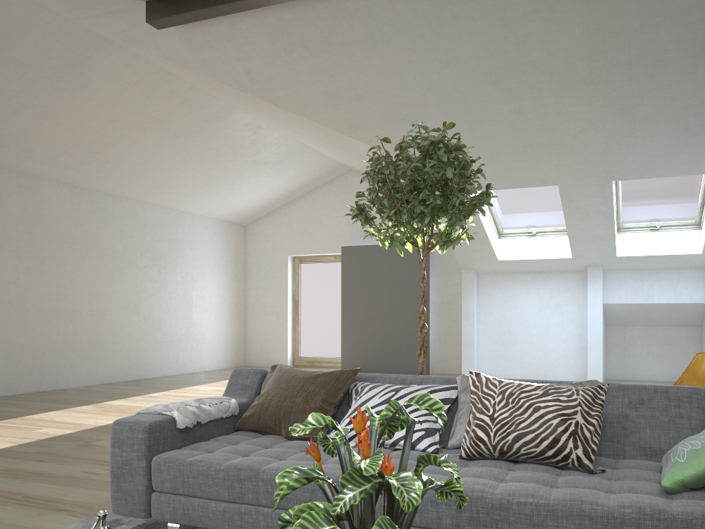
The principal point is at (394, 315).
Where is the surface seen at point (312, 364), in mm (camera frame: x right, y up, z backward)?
(-1571, -936, -11725)

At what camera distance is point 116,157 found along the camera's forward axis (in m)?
8.07

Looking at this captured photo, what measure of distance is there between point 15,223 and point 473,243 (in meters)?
5.90

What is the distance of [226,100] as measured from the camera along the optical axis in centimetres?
752

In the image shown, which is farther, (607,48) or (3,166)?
(3,166)

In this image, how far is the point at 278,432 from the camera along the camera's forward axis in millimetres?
2852

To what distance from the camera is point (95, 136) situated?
24.5 feet

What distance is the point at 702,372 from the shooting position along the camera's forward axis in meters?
4.32

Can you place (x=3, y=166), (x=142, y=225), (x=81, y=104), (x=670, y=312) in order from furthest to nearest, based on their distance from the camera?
(x=142, y=225) > (x=670, y=312) > (x=3, y=166) > (x=81, y=104)

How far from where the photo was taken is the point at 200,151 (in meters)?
8.70

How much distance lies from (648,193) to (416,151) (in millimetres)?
3039

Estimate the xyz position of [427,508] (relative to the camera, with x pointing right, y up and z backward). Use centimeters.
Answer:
(11, -64, -203)

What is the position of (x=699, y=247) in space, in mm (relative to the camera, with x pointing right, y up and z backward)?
(4007, 888, -8028)

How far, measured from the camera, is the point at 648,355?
9393 millimetres

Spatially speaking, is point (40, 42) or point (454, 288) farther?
point (454, 288)

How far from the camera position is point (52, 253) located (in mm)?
8073

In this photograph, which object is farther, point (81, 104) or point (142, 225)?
point (142, 225)

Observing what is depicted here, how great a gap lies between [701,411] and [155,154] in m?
7.86

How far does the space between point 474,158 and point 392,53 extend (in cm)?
168

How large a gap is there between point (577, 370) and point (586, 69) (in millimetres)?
4791

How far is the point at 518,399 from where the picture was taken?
7.77 feet

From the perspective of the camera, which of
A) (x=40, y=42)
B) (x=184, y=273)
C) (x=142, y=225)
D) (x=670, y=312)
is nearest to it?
(x=40, y=42)

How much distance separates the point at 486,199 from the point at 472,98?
123 inches
